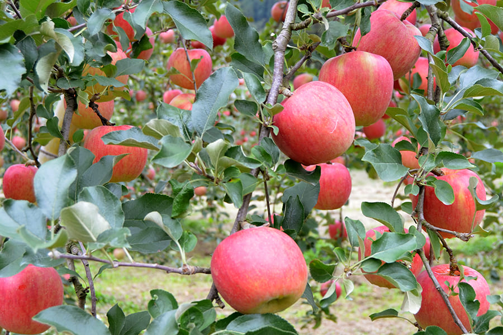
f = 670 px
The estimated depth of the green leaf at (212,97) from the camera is 66.7cm.
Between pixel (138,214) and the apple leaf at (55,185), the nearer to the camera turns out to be the apple leaf at (55,185).
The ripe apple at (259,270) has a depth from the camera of 61.3cm.
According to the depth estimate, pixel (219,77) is 66.8cm from the camera.
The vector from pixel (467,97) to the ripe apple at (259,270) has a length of 34.3cm.
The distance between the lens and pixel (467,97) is 78.1cm.
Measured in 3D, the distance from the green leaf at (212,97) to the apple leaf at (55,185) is 17.9cm.
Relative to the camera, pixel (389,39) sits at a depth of 87.2cm.
